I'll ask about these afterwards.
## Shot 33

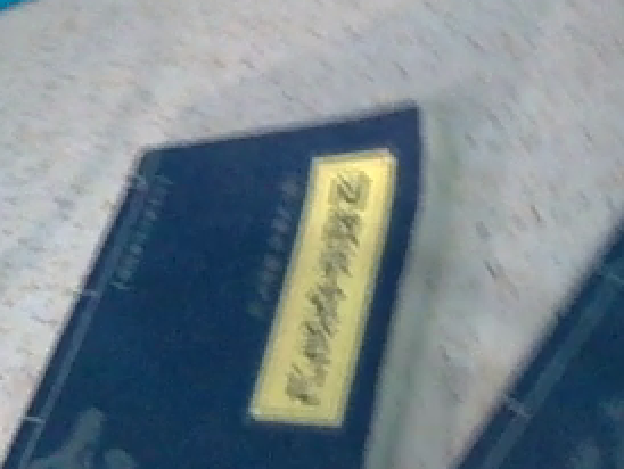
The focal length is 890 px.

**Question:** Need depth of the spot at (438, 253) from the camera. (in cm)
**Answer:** 29.5 centimeters

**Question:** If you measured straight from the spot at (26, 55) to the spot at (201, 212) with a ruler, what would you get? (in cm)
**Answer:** 17.9 centimeters

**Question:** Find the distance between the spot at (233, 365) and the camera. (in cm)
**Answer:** 28.1 centimeters

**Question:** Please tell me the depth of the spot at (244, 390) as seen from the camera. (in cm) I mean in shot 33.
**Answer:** 27.5 centimeters

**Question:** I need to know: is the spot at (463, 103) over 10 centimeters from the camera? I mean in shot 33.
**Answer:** Yes

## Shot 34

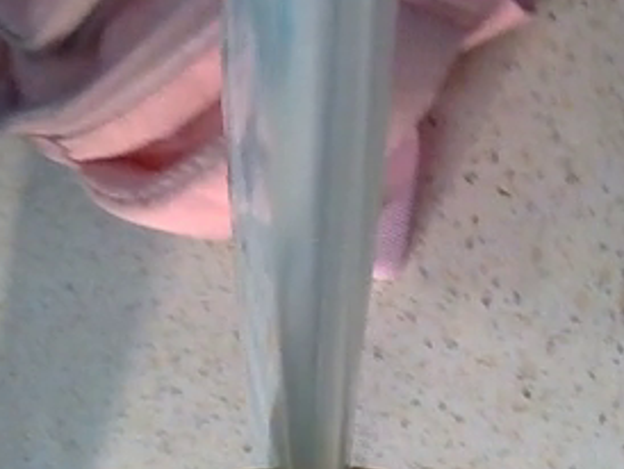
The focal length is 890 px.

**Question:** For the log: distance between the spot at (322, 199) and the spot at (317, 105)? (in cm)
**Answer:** 0.9 centimeters

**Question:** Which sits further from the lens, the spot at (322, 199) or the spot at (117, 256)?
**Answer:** The spot at (117, 256)

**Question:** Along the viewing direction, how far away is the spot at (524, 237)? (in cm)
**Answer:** 24.0 centimeters

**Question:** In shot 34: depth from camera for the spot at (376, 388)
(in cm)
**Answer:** 28.2 centimeters

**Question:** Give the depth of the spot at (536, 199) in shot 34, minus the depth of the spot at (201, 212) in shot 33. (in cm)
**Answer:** -8.8 centimeters

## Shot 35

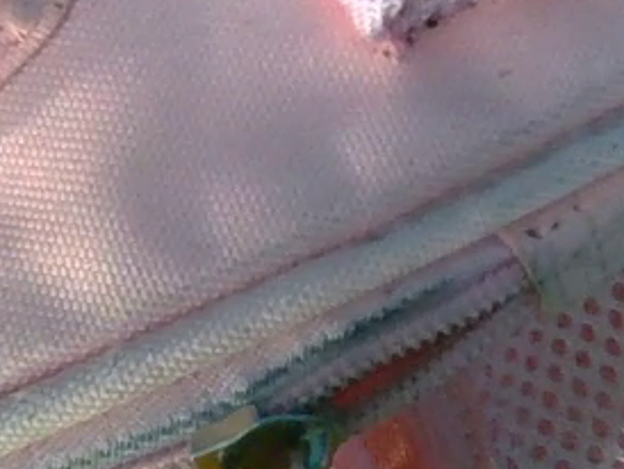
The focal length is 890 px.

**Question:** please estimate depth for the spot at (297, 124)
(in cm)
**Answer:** 8.3 centimeters

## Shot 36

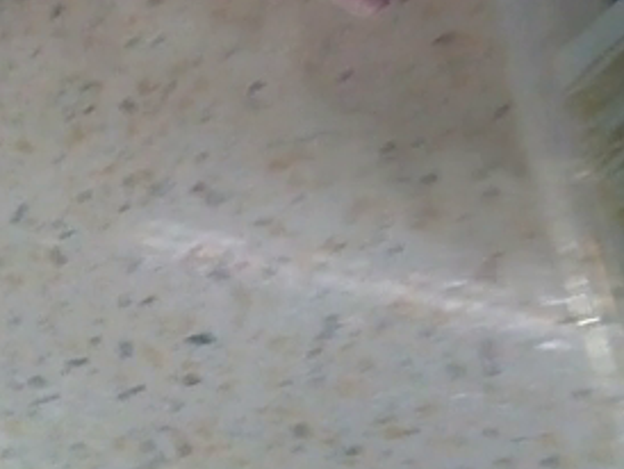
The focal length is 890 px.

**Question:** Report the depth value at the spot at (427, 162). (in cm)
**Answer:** 14.2 centimeters

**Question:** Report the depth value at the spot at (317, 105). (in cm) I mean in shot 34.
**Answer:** 8.0 centimeters

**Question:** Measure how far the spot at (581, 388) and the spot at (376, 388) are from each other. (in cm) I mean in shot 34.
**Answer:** 7.2 centimeters

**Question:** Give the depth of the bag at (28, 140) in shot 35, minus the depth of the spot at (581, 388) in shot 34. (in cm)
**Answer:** -14.4 centimeters

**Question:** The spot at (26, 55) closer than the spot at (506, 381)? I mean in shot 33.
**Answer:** No

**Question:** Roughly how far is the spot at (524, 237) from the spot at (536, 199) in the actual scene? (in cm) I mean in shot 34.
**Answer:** 1.1 centimeters

